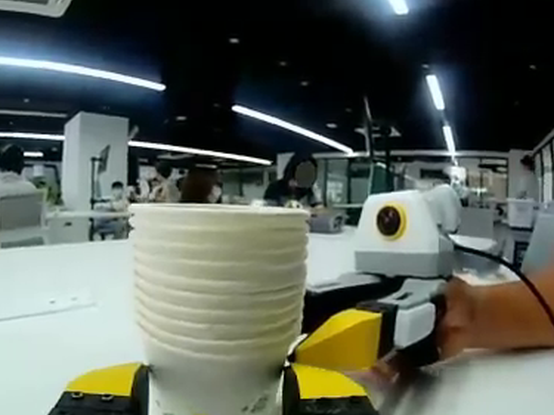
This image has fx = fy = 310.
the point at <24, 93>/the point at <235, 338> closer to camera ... point at <235, 338>
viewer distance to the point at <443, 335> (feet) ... 0.7
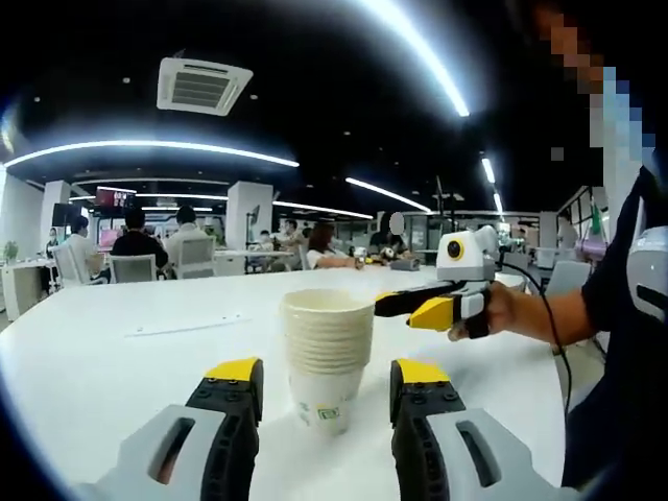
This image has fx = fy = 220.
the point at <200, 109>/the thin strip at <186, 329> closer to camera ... thin strip at <186, 329>
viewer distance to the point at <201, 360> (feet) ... 0.9
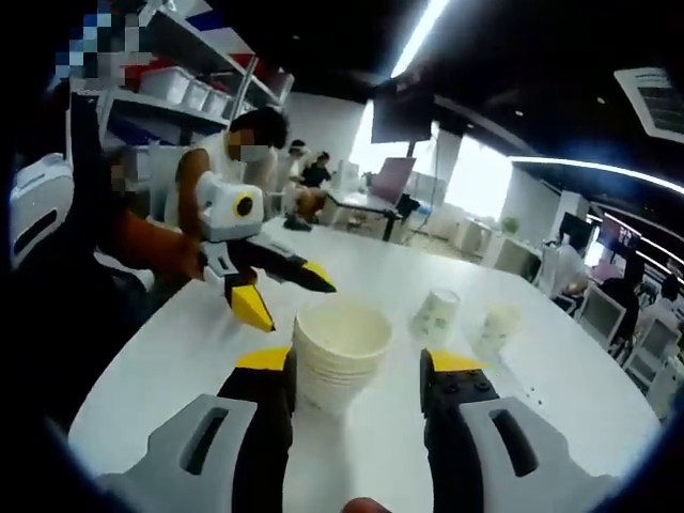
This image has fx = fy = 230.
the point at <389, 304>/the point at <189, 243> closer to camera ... point at <189, 243>
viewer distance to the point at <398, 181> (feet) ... 3.2
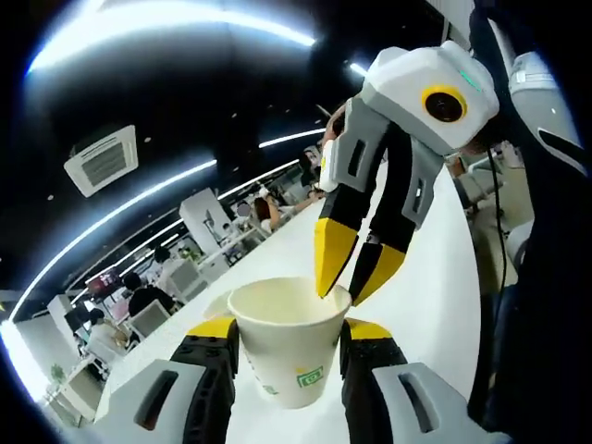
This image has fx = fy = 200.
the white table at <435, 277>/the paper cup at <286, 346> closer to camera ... paper cup
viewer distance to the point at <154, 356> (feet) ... 1.5
